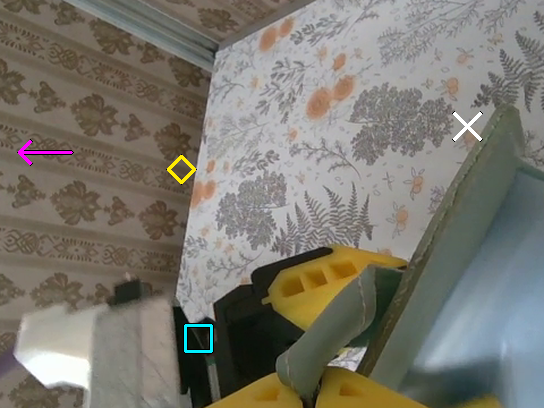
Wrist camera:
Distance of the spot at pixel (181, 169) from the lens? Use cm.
81.4
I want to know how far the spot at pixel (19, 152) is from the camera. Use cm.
65.2
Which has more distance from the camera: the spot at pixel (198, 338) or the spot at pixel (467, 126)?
spot at pixel (467, 126)
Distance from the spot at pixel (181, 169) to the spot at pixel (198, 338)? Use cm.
64.7
